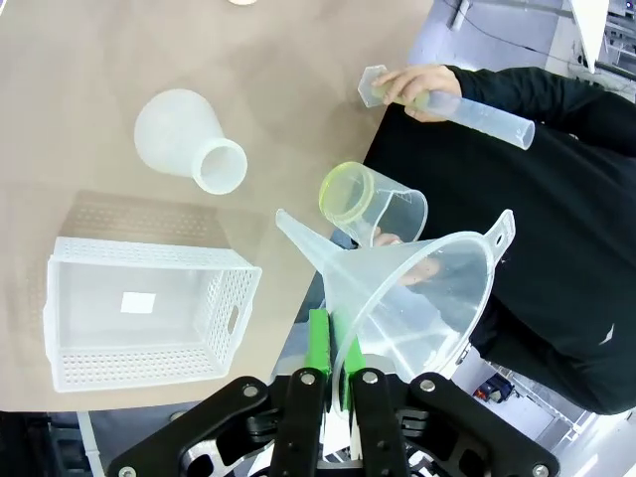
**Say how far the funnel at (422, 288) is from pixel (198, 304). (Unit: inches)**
Straight-line distance, the funnel at (422, 288) to pixel (198, 304): 18.0 in.

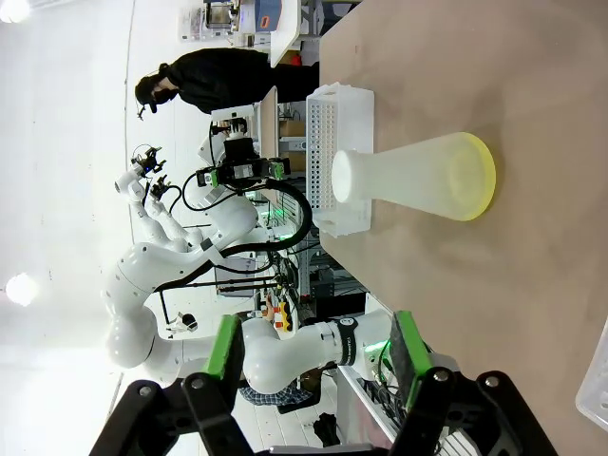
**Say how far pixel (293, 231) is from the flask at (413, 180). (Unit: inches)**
Straight-line distance, pixel (293, 231) to the flask at (413, 180): 60.4 in.

